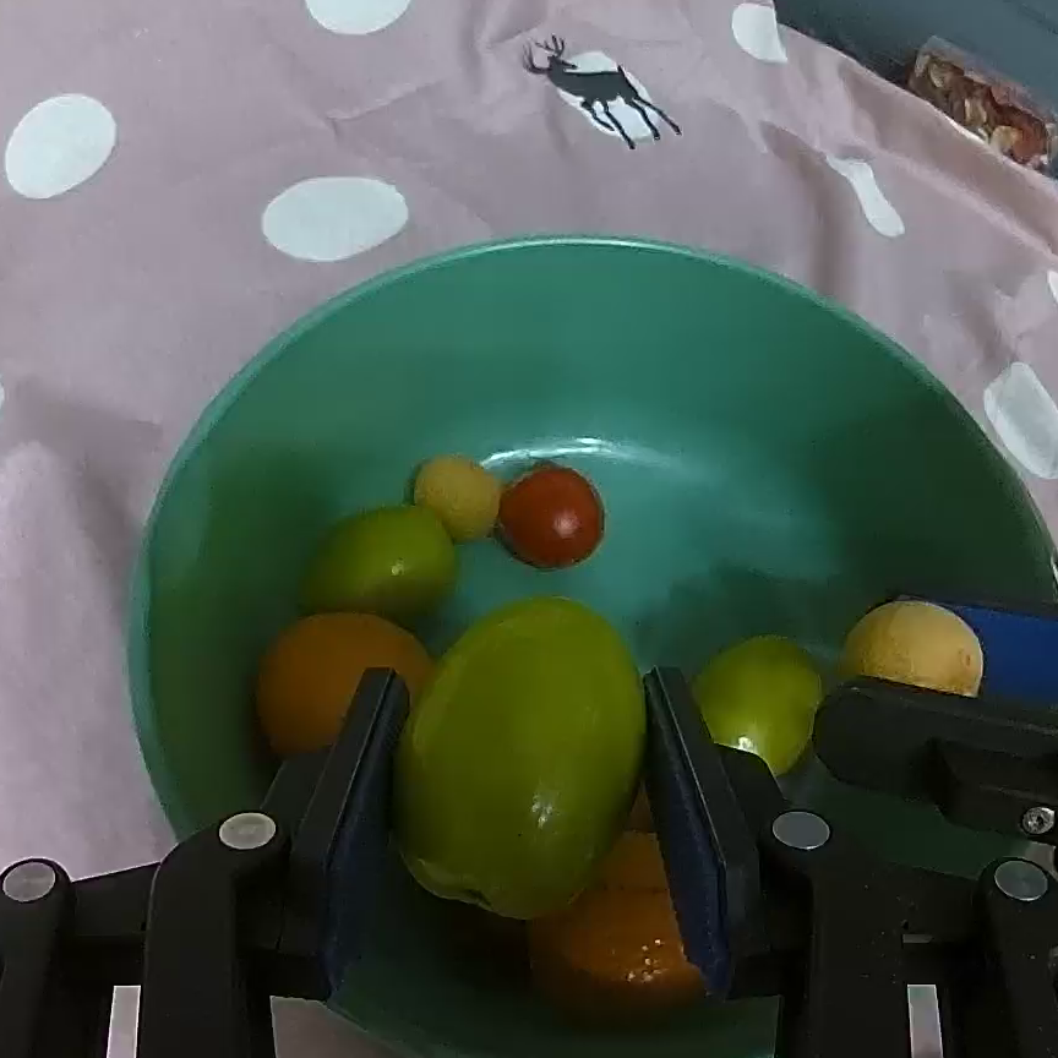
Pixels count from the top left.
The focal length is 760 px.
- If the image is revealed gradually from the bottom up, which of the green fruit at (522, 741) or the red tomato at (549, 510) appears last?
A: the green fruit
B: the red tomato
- B
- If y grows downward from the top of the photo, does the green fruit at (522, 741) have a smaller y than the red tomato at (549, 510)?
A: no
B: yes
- A
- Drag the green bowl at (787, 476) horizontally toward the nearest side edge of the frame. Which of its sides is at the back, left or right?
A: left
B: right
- A
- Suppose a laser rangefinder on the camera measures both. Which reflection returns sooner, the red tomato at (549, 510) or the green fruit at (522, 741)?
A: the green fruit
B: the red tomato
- A
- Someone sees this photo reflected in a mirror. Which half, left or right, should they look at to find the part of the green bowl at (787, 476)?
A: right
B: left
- B
